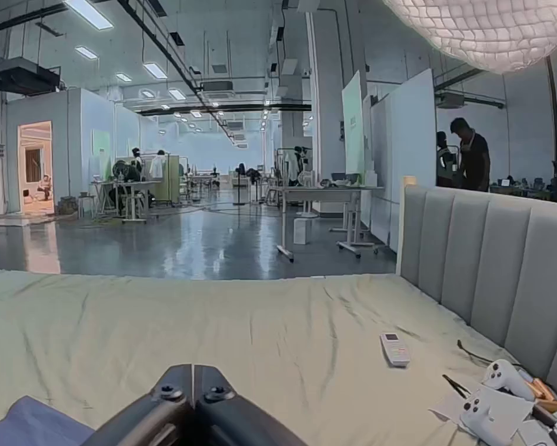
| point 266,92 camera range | 780cm |
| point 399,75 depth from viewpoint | 731cm |
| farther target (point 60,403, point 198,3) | point 198,3 |
